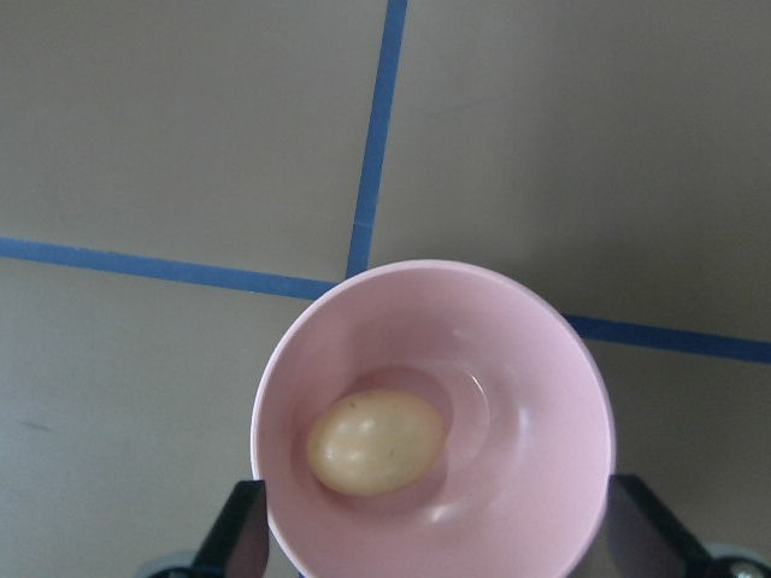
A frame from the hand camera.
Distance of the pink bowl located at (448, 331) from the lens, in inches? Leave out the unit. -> 9.9
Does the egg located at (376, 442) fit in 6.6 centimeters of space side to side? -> Yes.
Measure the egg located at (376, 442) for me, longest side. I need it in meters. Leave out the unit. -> 0.060
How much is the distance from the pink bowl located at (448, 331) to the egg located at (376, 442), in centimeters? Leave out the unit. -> 5.9
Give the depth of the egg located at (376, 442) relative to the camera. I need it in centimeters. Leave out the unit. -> 23.1
